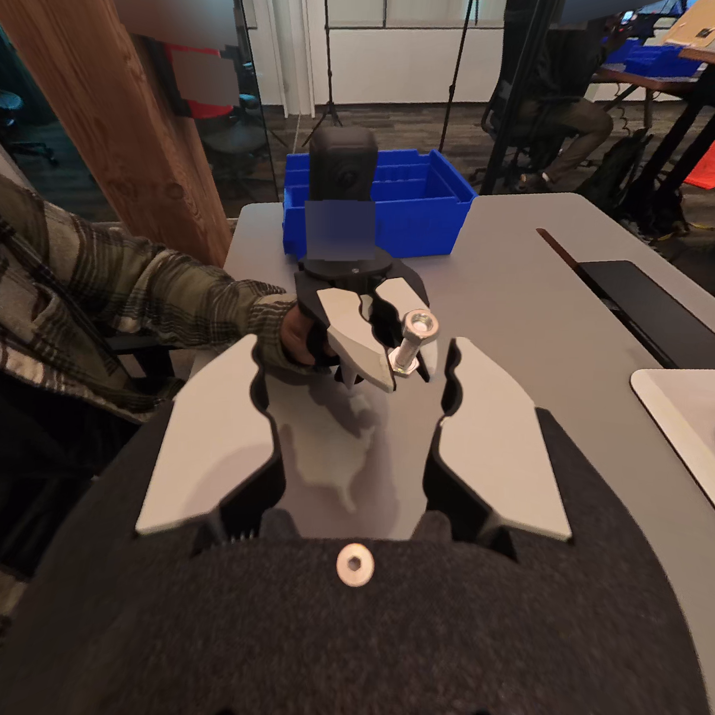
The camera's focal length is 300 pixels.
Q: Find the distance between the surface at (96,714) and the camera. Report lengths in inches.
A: 1.4 in
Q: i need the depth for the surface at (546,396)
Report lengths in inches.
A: 13.6 in
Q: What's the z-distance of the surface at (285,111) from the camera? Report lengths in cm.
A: 385.9 cm
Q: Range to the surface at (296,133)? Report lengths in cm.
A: 342.7 cm
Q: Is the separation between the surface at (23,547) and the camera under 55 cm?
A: Yes
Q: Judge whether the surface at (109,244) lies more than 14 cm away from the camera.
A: Yes
